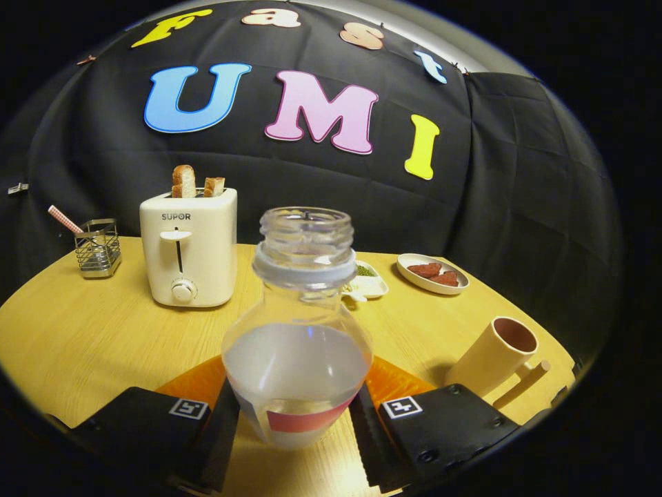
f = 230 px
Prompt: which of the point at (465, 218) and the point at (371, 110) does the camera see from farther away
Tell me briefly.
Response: the point at (465, 218)

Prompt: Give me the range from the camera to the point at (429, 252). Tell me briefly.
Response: It's 97.6 cm away.

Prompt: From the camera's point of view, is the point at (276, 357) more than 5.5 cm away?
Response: yes

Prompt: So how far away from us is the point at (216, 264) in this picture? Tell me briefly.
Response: The point at (216, 264) sits about 23.7 cm away.

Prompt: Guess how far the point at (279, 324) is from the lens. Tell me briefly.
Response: 7.7 cm or so.

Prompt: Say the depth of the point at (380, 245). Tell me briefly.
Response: Its depth is about 82.6 cm.

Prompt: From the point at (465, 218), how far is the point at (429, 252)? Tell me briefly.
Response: Around 28.9 cm.

